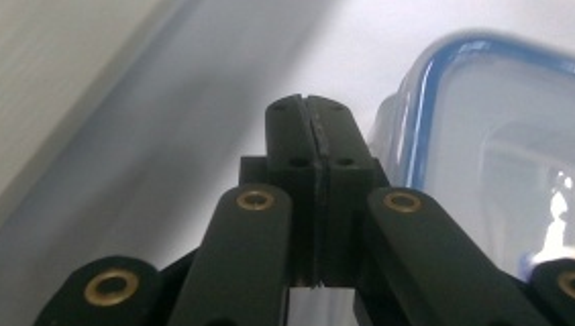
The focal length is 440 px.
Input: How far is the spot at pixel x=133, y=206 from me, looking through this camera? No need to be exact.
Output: 129 mm
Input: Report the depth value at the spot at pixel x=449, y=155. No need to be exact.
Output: 141 mm
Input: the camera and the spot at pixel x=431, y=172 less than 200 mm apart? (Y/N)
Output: Y
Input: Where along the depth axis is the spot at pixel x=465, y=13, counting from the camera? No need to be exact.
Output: 164 mm
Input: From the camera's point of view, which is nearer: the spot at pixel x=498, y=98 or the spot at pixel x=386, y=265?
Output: the spot at pixel x=386, y=265
